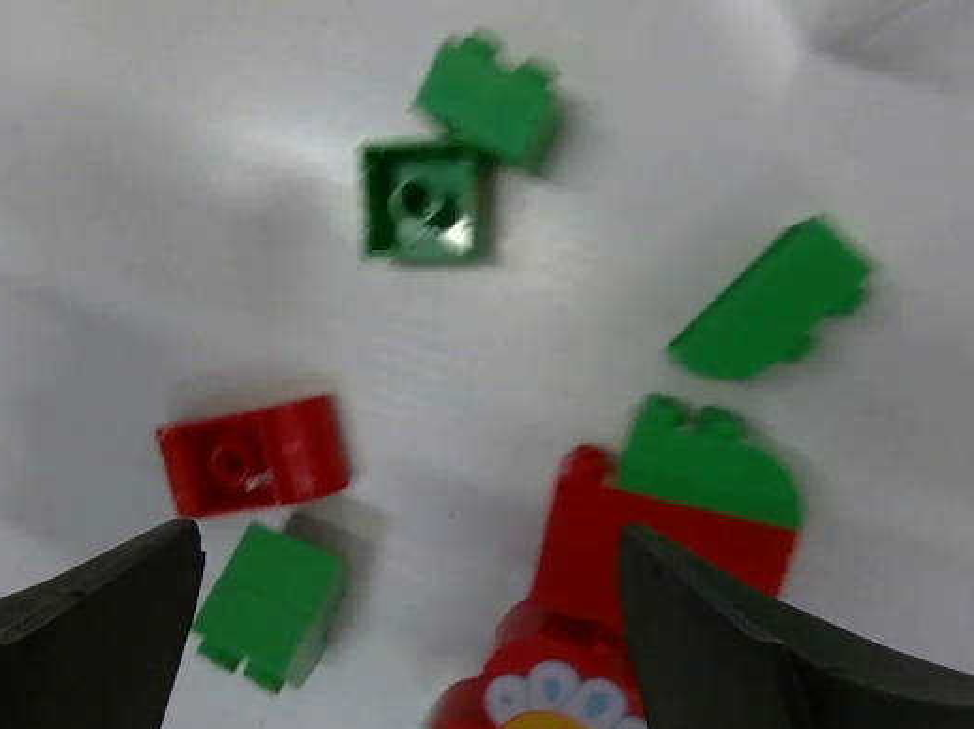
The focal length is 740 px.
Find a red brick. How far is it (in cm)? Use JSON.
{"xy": [252, 453], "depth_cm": 23.3}
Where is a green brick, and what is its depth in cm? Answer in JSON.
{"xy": [271, 602], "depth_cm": 22.2}
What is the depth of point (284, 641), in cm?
21.8
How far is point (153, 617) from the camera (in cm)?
12.6
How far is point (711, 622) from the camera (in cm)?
9.8
